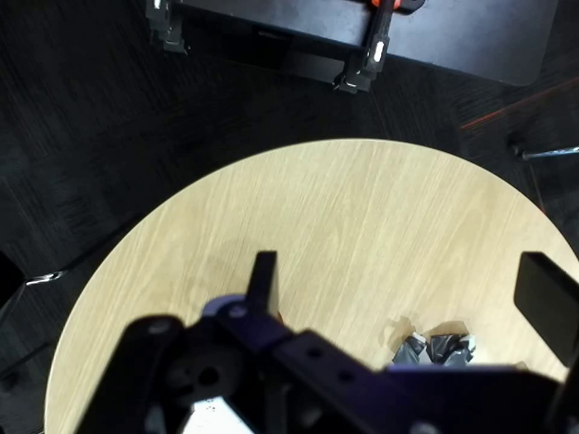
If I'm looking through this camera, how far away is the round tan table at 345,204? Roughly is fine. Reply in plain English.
Depth: 644 mm.
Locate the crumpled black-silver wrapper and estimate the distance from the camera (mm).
435,349, 695 mm
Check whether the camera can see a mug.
no
